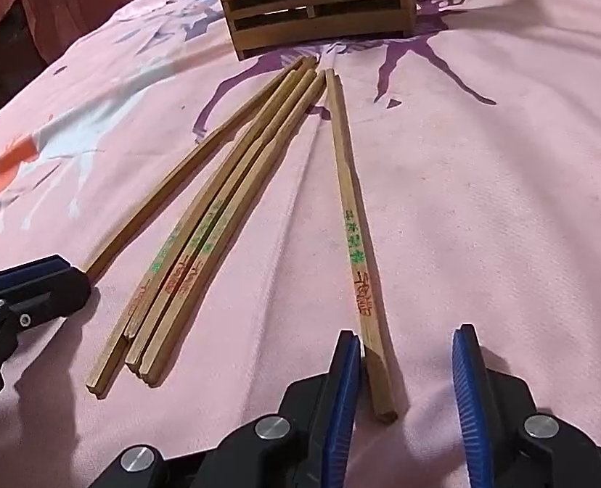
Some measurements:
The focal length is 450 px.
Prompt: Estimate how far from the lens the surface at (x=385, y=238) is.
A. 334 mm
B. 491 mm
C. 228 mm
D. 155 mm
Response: D

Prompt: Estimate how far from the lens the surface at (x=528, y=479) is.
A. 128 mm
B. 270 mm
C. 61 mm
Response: C

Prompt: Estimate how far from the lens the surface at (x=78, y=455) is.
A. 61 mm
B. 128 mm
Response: B

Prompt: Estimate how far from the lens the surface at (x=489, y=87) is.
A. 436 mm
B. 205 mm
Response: B

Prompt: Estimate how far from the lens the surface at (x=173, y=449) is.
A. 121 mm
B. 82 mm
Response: A

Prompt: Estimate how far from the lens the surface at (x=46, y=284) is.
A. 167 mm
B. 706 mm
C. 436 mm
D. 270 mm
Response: A

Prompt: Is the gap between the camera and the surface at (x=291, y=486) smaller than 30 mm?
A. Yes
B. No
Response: B

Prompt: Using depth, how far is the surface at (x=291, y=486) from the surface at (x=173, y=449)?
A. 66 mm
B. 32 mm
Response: A

